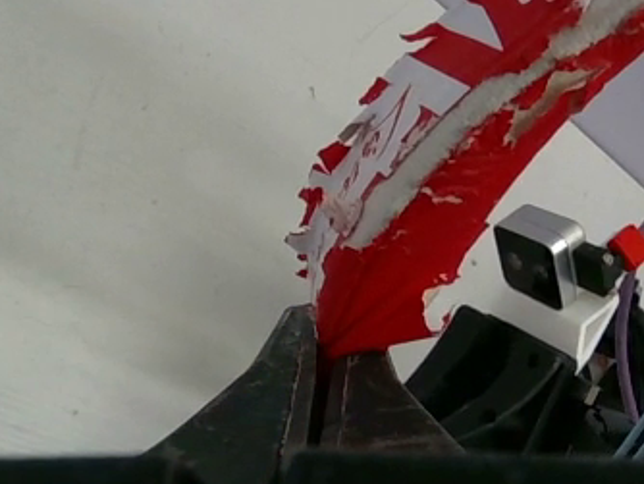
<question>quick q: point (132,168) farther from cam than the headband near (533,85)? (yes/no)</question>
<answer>Yes.</answer>
